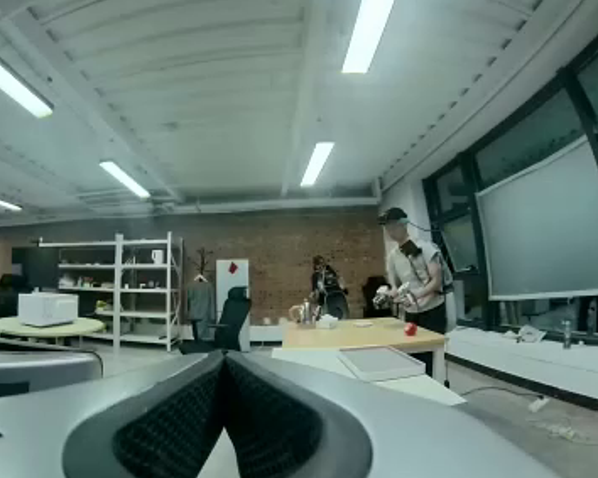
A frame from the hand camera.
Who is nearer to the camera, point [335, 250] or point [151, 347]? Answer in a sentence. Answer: When point [335, 250] and point [151, 347] are compared by distance to the camera, the closer is point [151, 347].
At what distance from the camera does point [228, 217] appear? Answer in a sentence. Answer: In camera coordinates, point [228, 217] has a depth of 4.67 metres.
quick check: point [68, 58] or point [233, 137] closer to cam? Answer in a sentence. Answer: Measured from the camera, the closer of point [68, 58] and point [233, 137] is point [68, 58].
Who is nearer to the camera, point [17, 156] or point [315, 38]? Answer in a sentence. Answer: Between point [17, 156] and point [315, 38], the one more in the foreground is point [315, 38].
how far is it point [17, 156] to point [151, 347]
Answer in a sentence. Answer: The real-world distance between point [17, 156] and point [151, 347] is approximately 3.72 metres.
